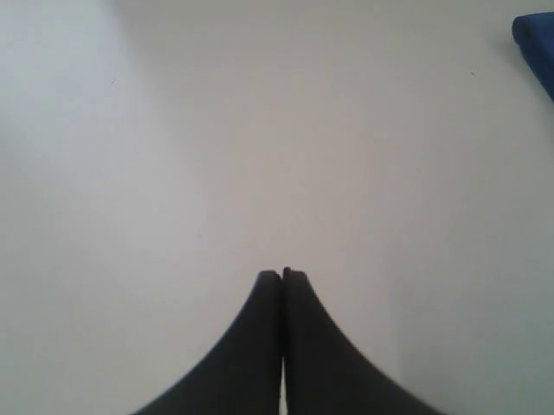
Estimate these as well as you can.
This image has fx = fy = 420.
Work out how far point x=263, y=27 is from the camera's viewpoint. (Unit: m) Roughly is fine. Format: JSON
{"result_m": 0.50}
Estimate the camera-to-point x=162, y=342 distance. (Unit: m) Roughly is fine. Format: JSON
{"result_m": 0.25}
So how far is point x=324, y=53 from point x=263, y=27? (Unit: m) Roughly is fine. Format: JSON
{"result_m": 0.10}
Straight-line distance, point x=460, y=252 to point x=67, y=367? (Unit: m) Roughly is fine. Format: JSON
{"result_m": 0.24}
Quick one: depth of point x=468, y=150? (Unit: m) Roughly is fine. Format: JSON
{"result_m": 0.32}
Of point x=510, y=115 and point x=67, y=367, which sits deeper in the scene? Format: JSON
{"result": "point x=510, y=115"}
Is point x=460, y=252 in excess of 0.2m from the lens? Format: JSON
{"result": true}
